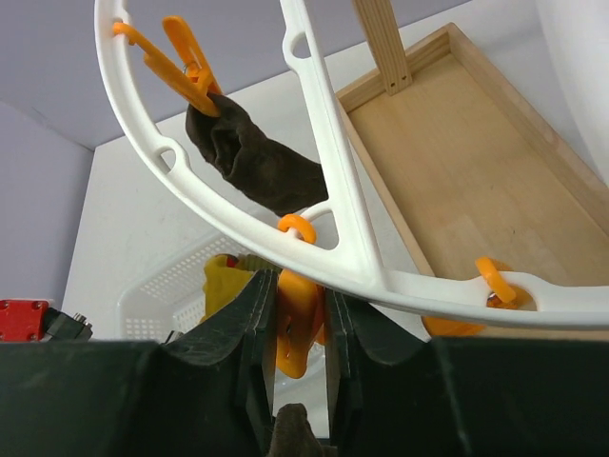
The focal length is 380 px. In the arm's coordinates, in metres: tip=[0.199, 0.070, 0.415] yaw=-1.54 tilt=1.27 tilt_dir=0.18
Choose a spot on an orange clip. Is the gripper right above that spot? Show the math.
Orange clip: pixel (193, 85)
Where the gripper would land: (295, 274)
Error right in the image ~ -0.048 m
Error up in the image ~ 0.098 m
Image right, in the arm's axes = (cos(yaw), sin(yaw)) = (cos(-1.54), sin(-1.54)) = (0.031, -1.000)
Image up, in the arm's axes = (-sin(yaw), cos(yaw)) = (1.000, 0.031)
Move = error right * image right + error up * image up = -0.048 * (0.031, -1.000) + 0.098 * (1.000, 0.031) = (0.097, 0.051) m
Goal = tip + move = (0.199, 0.070) + (0.097, 0.051) = (0.296, 0.121) m
Length of the move = sqrt(0.097**2 + 0.051**2) = 0.110 m
Lined up (within 0.02 m)? 0.110 >= 0.02, so no
